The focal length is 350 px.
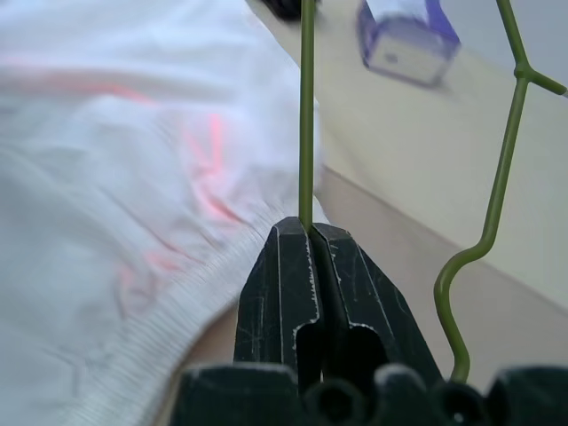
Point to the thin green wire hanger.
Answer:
(308, 106)

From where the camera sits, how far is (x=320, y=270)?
0.072 metres

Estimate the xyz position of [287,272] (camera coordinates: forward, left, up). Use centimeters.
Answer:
(6.8, -0.1, -1.2)

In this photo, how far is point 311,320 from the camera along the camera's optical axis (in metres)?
0.059

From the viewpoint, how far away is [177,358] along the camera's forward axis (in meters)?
0.173

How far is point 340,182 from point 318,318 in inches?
9.82

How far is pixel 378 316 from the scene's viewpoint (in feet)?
0.201

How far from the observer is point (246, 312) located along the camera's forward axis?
0.064 meters

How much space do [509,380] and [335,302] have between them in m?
0.028

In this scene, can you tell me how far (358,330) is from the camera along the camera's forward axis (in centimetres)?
5.9

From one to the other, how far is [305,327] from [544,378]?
0.035 meters

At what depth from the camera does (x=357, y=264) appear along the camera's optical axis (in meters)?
0.070

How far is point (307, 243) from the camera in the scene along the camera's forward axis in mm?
76

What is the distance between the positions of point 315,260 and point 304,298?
0.014m

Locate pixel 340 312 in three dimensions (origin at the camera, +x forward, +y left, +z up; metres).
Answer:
(0.061, -0.011, -0.018)
